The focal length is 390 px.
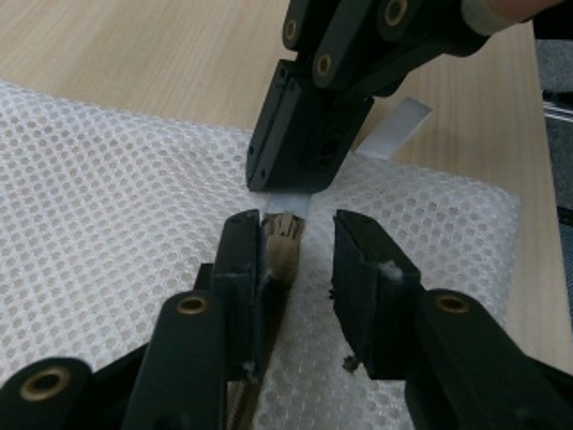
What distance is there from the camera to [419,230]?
0.121 m

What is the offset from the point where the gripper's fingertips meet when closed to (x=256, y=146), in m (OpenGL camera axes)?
(-0.013, 0.028, -0.004)

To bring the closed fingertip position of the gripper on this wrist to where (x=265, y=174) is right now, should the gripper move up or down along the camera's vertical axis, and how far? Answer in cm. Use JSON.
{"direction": "up", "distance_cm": 1.9}

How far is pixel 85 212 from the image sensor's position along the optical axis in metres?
0.121

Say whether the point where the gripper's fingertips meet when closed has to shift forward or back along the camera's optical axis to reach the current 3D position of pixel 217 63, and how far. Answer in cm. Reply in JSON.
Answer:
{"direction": "forward", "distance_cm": 5.0}

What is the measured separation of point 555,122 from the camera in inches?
47.47

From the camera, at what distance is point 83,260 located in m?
0.114

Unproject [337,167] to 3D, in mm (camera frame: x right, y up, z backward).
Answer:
(15, 14, -119)

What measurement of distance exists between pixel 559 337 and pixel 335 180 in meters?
0.082

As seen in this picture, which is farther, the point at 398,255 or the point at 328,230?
the point at 328,230

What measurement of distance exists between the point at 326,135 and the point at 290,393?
2.69 inches

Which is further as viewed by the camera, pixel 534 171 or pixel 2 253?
pixel 534 171

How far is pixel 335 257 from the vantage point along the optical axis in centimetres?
9.1

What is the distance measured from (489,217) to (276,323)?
7.1cm

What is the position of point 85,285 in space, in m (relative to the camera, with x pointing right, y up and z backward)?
(-0.059, -0.021, -0.110)

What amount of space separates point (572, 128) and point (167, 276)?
1433 mm

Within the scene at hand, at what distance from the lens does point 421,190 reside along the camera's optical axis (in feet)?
0.407

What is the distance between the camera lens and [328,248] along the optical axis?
106mm

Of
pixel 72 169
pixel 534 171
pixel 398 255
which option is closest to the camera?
pixel 398 255

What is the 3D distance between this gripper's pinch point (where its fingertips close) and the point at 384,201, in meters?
0.032

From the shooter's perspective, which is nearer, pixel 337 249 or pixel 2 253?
pixel 337 249

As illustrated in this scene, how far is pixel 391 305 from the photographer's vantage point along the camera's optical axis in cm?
7.0

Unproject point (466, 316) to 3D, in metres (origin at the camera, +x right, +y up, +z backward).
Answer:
(0.029, -0.016, -0.064)

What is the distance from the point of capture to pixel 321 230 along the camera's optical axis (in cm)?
11.7

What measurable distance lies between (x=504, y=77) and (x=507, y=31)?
0.034 metres

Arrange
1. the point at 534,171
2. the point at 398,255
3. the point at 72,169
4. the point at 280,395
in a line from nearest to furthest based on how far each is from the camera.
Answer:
the point at 398,255 → the point at 280,395 → the point at 72,169 → the point at 534,171

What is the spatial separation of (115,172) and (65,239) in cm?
2.7
